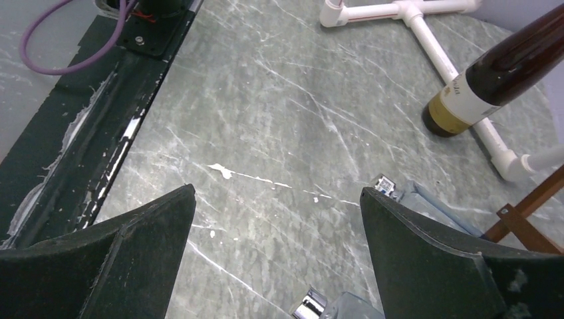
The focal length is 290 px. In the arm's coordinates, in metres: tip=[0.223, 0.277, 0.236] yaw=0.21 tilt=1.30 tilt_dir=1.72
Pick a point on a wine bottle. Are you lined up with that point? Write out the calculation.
Wine bottle: pixel (510, 68)
Where the gripper would land, going straight down: (243, 248)
Gap right in the picture ≈ 0.302 m
Gap up in the picture ≈ 0.204 m
Picture right, in the arm's axes = (cos(yaw), sin(yaw)) = (cos(0.21), sin(0.21)) = (0.978, 0.208)
Picture up, in the arm's axes = (-sin(yaw), cos(yaw)) = (-0.208, 0.978)
Move = gap right · picture right + gap up · picture up = 0.302 · (0.978, 0.208) + 0.204 · (-0.208, 0.978) = (0.253, 0.262) m
Target = tip + move = (0.223, 0.277) + (0.253, 0.262) = (0.476, 0.539) m
Length of the move = √(0.253² + 0.262²) = 0.364 m
Lined up (within 0.02 m)? 0.364 ≥ 0.02, so no
